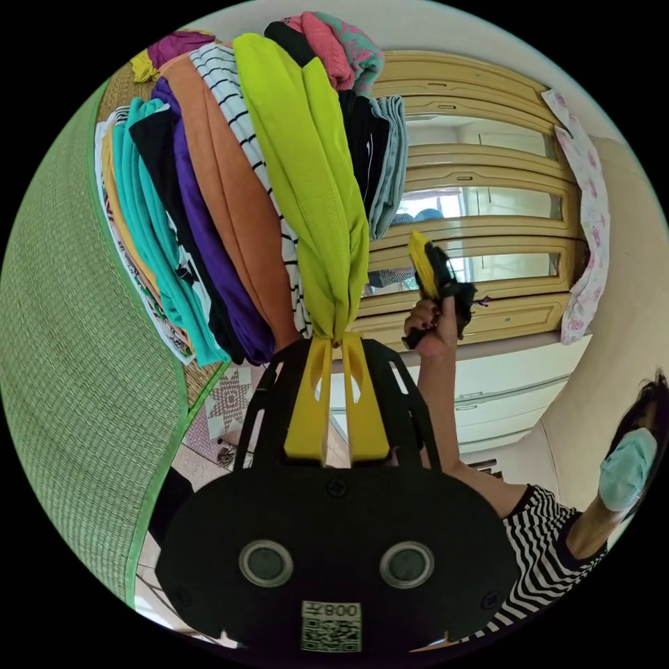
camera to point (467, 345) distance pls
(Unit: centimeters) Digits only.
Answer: 98.6
